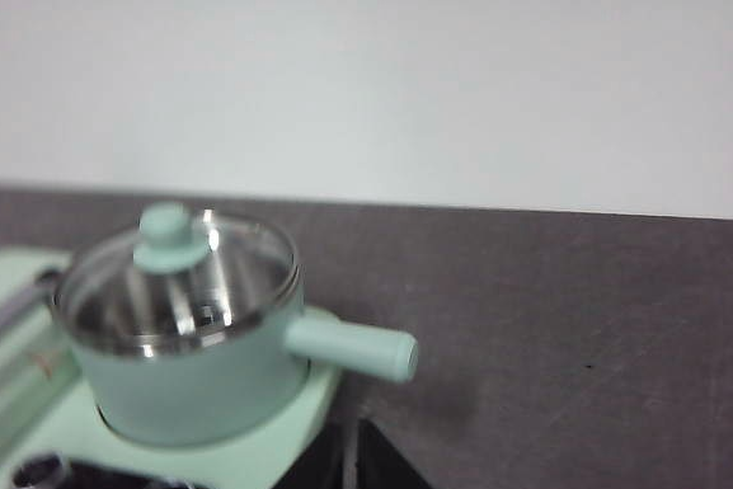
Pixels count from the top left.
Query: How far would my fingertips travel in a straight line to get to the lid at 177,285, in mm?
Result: roughly 269 millimetres
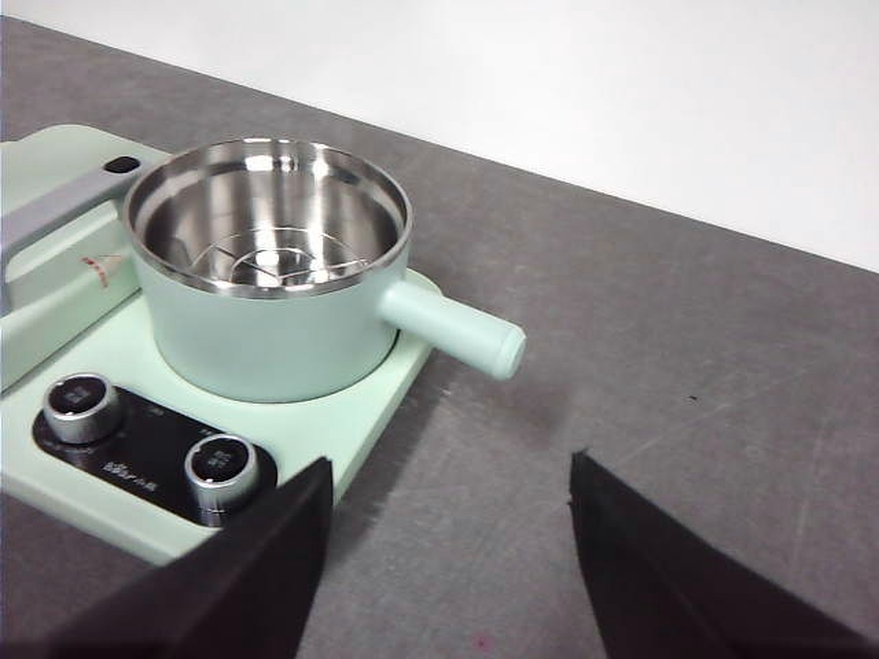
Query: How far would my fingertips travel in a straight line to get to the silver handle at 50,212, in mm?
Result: roughly 329 millimetres
